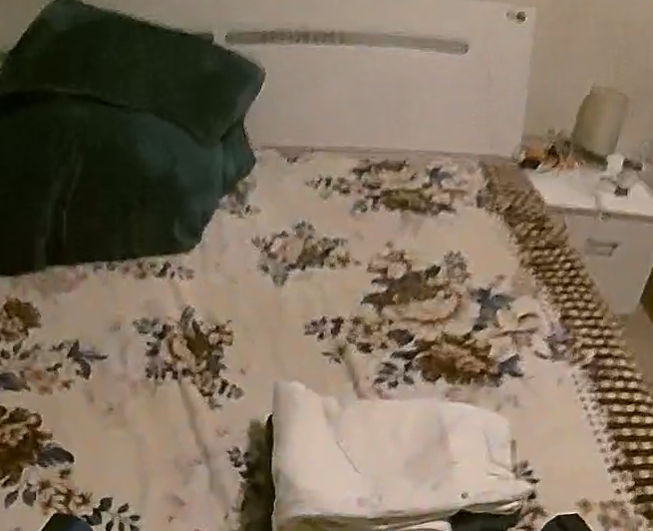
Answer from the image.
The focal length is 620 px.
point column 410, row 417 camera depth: 78.8 centimeters.
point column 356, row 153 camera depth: 179.4 centimeters.
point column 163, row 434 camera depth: 89.3 centimeters.
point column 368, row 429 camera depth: 77.2 centimeters.
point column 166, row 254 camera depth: 129.8 centimeters.
